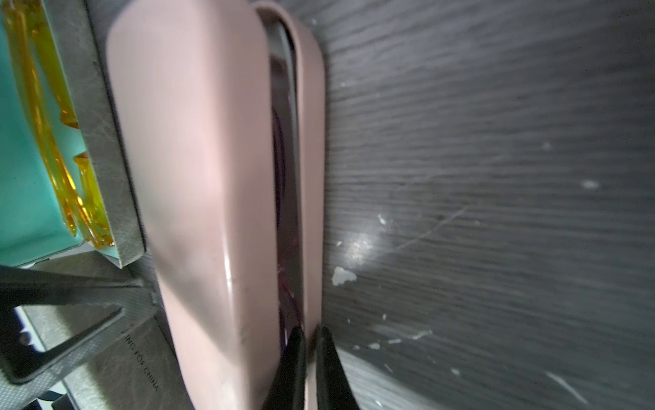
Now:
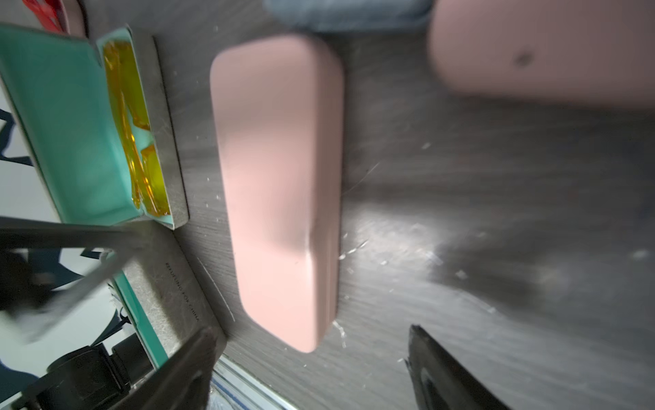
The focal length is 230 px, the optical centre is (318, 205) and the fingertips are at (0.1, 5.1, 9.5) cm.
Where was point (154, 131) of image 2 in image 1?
[85, 131]
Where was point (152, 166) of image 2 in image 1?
[90, 180]
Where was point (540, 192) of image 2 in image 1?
out of view
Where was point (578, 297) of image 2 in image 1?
out of view
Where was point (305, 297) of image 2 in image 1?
out of view
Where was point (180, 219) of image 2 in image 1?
[131, 253]
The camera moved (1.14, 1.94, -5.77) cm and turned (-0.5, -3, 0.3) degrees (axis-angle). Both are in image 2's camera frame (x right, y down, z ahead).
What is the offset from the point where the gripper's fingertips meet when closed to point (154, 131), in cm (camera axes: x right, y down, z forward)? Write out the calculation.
In image 1: (85, 131)
Lens distortion: small
Without the rotation = (85, 131) rotated by (0.5, 3, -0.3) degrees = (107, 134)
Parallax in x = 107 - 154 = -47 px
Pixels from centre = 107 - 318 = -211 px
Depth = (focal length × move right - pixels from centre × move ahead) / parallax = (230 × 1.14 - (-211) × (-5.77)) / (-47) = (262.2 - 1217.47) / (-47) = -955.27 / (-47) = 20.3 cm
Right of the camera ≈ -14.5 cm
Down from the camera ≈ -6.2 cm
Offset = (right, down, depth) - fingertips = (-14.5, -6.2, 20.3) - (0.1, 5.1, 9.5) = (-14.6, -11.3, 10.8) cm
Is that point where the fingertips would close? no
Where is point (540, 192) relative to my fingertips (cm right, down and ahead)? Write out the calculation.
In image 1: out of view, so can't triangulate
Estimated depth ≈ 8.4 cm
Right of the camera = (x - centre x) × depth / focal length = (540 - 318) × 8.4 / 230 = 8.1 cm
Down from the camera = (y - centre y) × depth / focal length = (192 - 205) × 8.4 / 230 = -0.5 cm
Offset = (right, down, depth) - fingertips = (8.1, -0.5, 8.4) - (0.1, 5.1, 9.5) = (8.0, -5.6, -1.1) cm
Is that point where the fingertips would close? no
